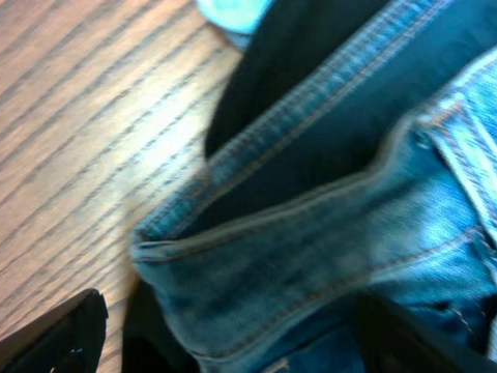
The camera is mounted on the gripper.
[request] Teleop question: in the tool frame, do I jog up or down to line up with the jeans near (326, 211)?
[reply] up
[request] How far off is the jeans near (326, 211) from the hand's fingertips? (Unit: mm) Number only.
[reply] 39
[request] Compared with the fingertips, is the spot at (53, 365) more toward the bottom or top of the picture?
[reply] bottom
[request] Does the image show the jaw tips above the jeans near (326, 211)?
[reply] no
